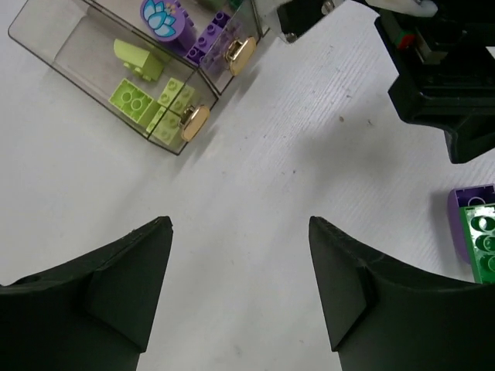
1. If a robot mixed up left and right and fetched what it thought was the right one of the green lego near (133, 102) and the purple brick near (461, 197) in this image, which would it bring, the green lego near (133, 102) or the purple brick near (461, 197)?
the green lego
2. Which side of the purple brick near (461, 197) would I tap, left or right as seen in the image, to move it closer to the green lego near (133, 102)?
right
